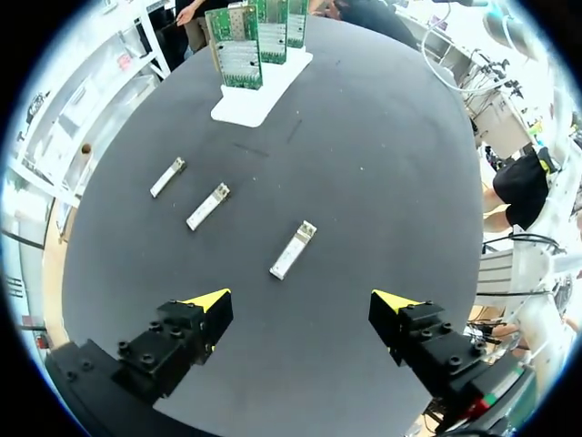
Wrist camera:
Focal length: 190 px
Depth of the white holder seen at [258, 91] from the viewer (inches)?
about 8 in
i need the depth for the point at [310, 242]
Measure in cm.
about 19 cm
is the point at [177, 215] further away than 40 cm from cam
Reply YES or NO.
NO
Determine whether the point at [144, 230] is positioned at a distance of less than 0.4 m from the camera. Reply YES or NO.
YES
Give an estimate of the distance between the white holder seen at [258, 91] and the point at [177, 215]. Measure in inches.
about 7 in
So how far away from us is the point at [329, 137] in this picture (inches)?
about 9 in
